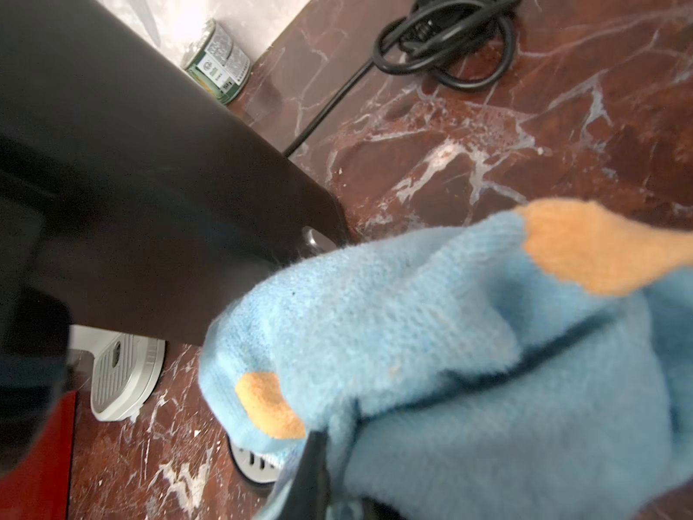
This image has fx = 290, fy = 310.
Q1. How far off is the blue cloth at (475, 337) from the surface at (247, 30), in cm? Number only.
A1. 51.5

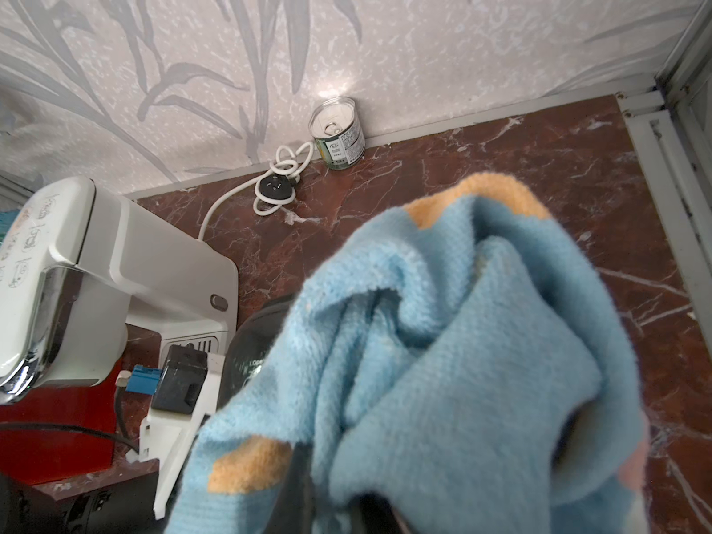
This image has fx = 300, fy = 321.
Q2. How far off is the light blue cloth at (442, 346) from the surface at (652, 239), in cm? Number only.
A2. 39.3

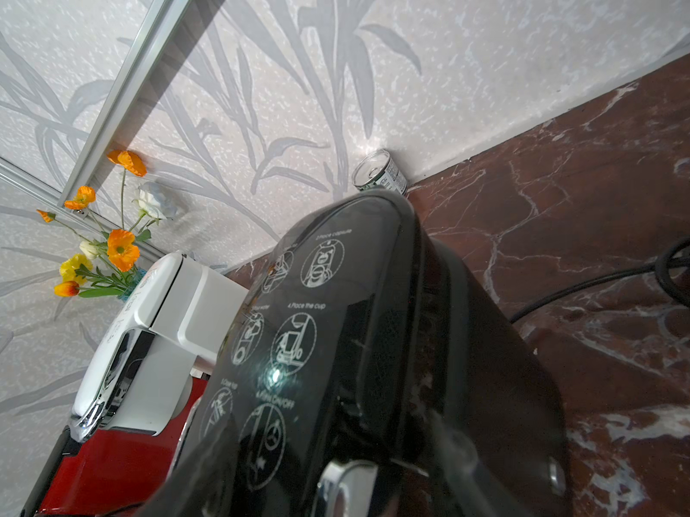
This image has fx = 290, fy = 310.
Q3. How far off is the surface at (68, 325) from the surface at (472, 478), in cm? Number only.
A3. 94.5

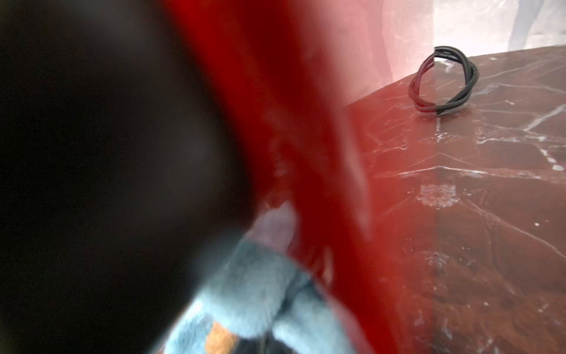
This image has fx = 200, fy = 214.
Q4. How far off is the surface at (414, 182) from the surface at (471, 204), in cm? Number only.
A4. 4.5

